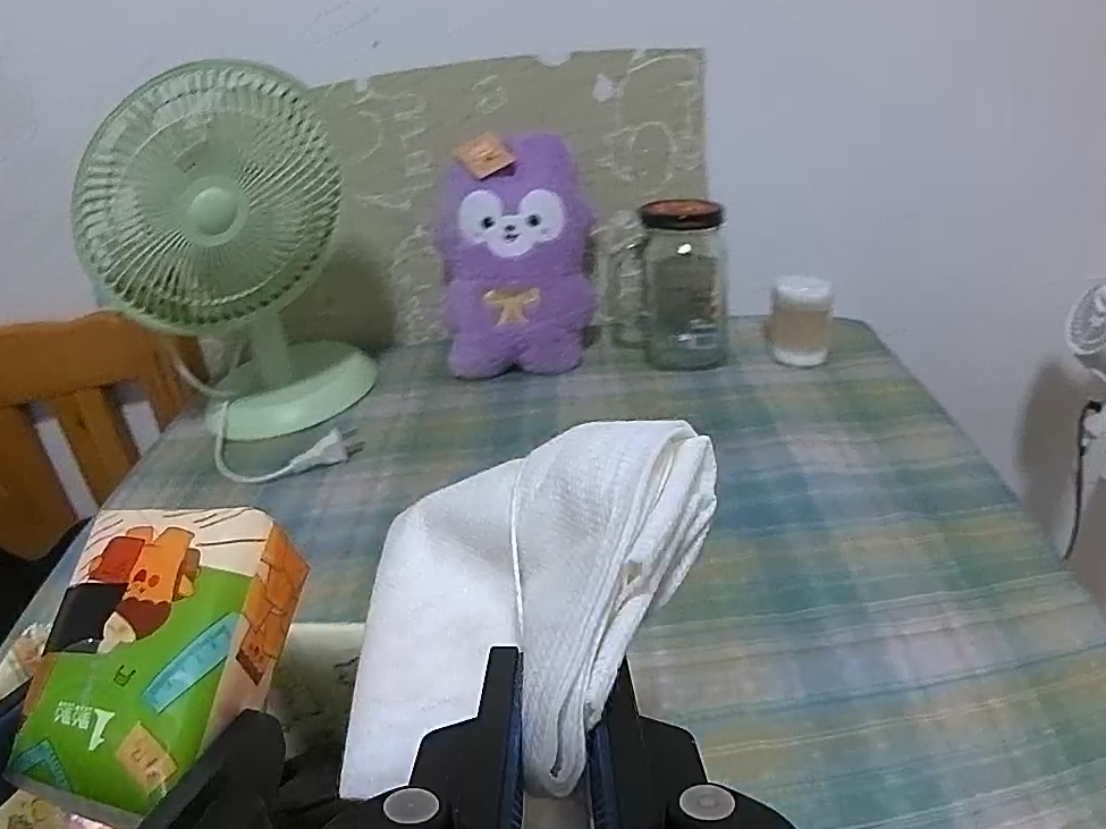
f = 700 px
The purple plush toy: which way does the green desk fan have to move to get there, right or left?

right

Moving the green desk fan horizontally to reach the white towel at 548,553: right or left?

right

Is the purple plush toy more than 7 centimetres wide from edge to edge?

yes

